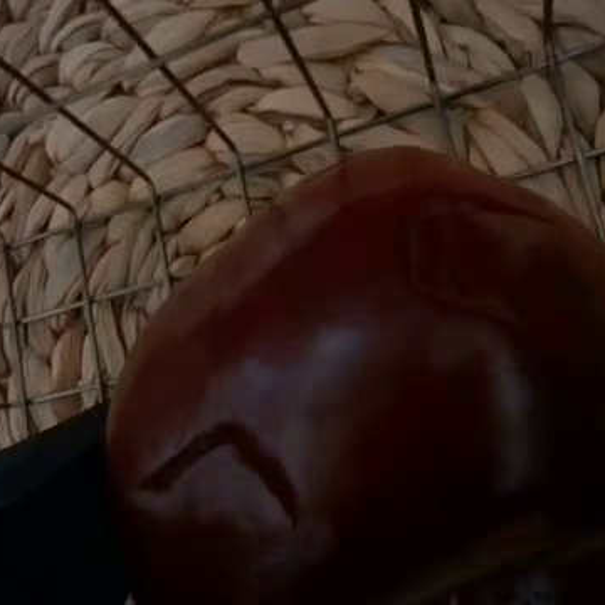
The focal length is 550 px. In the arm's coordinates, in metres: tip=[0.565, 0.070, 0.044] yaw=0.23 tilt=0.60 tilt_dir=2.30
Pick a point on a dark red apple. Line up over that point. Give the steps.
Dark red apple: at (424, 387)
Spot straight below the gripper: (393, 402)
Gap right in the image ≈ 0.016 m
Gap up in the image ≈ 0.001 m
Image right, in the arm's axes = (cos(yaw), sin(yaw)) = (cos(0.23), sin(0.23)) = (0.974, 0.228)
Image up, in the arm's axes = (-sin(yaw), cos(yaw)) = (-0.228, 0.974)
Move = gap right × image right + gap up × image up = 0.016 × (0.974, 0.228) + 0.001 × (-0.228, 0.974) = (0.015, 0.005) m
Goal = tip + move = (0.565, 0.070) + (0.015, 0.005) = (0.580, 0.075) m
Distance to move = √(0.015² + 0.005²) = 0.016 m
Lined up before the move (within 0.02 m)? 0.016 < 0.02, so yes
